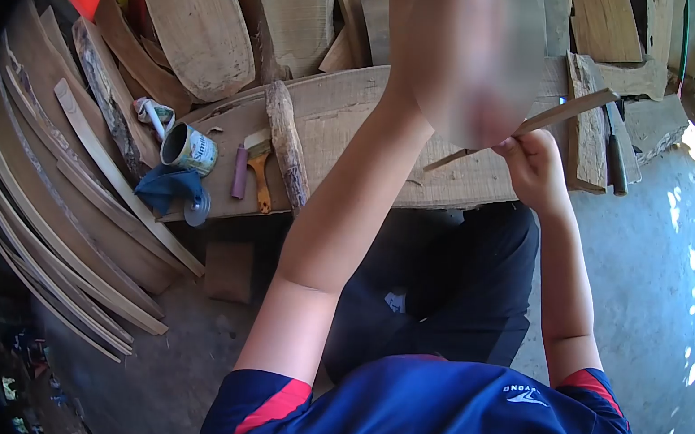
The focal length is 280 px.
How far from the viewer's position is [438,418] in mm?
187

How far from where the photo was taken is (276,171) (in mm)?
560

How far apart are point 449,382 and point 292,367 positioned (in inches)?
6.46

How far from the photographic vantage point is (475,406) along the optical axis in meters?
0.195

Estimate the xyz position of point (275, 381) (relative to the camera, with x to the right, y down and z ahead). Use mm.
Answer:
(-61, 129, 185)

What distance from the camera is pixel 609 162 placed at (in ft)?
1.223

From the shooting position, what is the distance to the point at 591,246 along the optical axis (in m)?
0.600

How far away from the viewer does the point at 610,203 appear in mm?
614

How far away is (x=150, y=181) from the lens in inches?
20.74

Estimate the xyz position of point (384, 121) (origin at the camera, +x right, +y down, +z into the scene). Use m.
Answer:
(0.022, -0.060, 0.167)

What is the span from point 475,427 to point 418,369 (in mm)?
105

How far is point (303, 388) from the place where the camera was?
0.654 feet

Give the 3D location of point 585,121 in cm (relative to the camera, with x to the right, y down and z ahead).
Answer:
(46.4, -19.6, 36.9)

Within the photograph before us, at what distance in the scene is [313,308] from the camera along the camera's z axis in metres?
0.257

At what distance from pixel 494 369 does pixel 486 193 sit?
0.308 metres

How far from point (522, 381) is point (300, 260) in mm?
274
